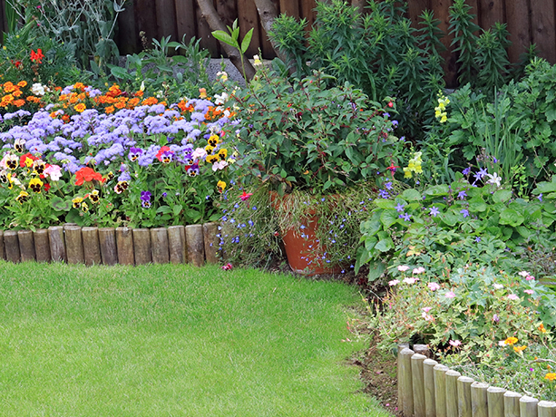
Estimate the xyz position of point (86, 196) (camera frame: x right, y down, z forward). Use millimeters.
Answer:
(-922, -59, 4840)

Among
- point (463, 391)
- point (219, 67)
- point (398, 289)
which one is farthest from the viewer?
point (219, 67)

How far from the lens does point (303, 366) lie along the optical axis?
12.0 ft

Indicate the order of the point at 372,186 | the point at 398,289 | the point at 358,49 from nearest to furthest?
the point at 398,289, the point at 372,186, the point at 358,49

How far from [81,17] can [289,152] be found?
11.0ft

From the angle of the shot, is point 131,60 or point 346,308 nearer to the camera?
point 346,308

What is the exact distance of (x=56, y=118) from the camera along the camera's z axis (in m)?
5.63

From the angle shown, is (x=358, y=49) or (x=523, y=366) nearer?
(x=523, y=366)

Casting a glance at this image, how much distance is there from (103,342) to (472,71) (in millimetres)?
2957

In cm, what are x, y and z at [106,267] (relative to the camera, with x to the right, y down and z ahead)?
(-80, 28, 469)

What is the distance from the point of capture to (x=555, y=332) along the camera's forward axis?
343cm

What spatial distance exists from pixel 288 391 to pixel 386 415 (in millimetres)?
352

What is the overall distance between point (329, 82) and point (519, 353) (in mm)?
2864

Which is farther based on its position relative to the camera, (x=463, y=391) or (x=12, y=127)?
(x=12, y=127)

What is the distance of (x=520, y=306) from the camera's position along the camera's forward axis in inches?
132

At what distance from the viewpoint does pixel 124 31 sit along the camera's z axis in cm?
725

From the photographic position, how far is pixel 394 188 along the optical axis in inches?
175

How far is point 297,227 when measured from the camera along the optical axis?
4.47 meters

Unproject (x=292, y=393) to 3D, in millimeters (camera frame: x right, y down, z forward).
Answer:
(47, 620, 3425)

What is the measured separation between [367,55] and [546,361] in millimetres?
2783

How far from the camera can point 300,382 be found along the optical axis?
352 centimetres

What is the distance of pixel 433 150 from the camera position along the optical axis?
194 inches

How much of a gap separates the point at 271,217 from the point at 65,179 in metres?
1.16
